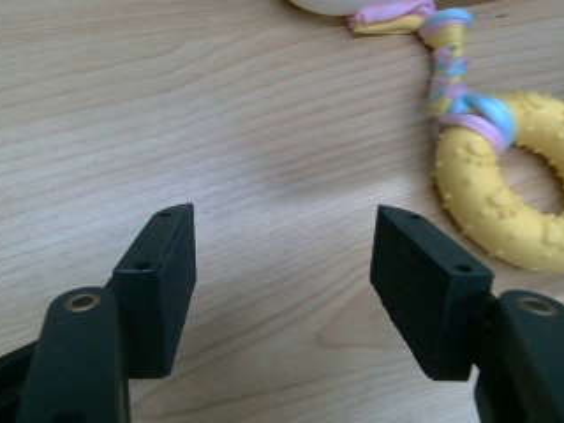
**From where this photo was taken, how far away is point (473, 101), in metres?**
0.139 m

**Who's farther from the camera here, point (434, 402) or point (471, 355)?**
point (434, 402)

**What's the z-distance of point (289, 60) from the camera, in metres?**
0.165 m

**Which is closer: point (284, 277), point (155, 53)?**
point (284, 277)

